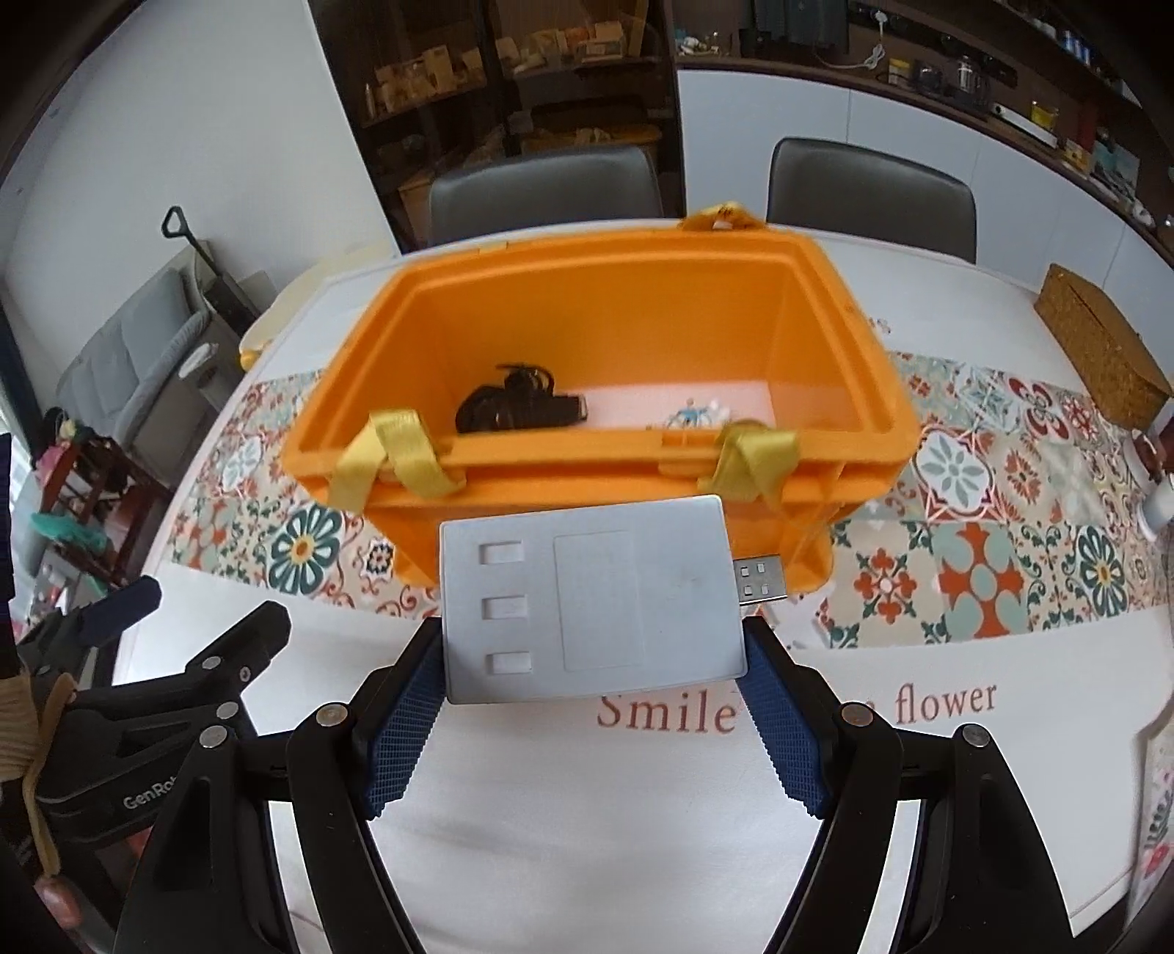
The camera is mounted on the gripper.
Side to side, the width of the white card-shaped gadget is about 47 millimetres.
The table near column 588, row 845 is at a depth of 202 millimetres.
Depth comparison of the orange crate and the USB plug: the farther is the orange crate.
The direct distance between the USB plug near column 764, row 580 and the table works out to 196 millimetres.
